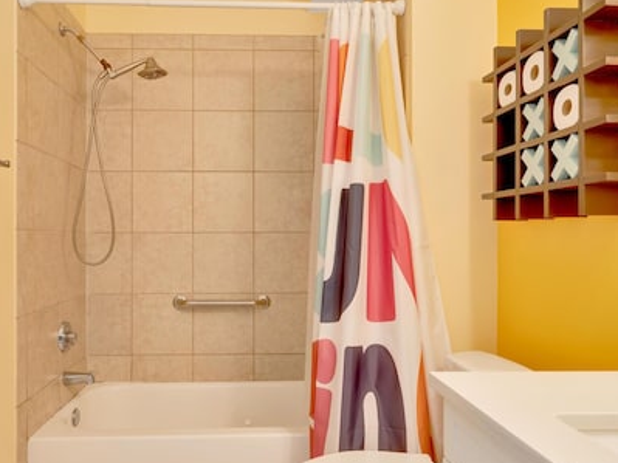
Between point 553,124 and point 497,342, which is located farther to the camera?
point 497,342

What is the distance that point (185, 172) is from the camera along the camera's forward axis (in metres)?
2.88

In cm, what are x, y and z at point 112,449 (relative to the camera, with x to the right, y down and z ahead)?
(-71, 78, 197)

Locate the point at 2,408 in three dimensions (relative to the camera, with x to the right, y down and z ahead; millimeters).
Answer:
(-1010, 582, 1807)

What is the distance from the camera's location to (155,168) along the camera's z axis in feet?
9.41

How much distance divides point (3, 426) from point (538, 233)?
1.86 m

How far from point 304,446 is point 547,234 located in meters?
1.12

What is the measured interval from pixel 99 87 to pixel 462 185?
1759 millimetres

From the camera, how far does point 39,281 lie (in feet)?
7.10

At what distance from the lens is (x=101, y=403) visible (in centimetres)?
263

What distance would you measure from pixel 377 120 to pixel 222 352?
1.47 metres

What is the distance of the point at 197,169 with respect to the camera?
2.88 metres

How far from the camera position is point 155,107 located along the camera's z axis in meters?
2.87

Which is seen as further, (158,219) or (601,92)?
(158,219)

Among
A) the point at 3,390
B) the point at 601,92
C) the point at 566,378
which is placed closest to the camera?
the point at 566,378

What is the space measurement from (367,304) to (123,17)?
1.99m

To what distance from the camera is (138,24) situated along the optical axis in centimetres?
290

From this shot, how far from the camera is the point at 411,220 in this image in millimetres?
1973

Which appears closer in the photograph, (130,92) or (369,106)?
(369,106)

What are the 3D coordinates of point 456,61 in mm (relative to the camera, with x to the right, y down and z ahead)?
(539, -623, 2129)

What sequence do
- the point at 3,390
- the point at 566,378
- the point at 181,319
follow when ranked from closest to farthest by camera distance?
the point at 566,378 < the point at 3,390 < the point at 181,319

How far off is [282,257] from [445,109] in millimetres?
1170

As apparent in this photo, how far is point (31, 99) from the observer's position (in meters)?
2.11
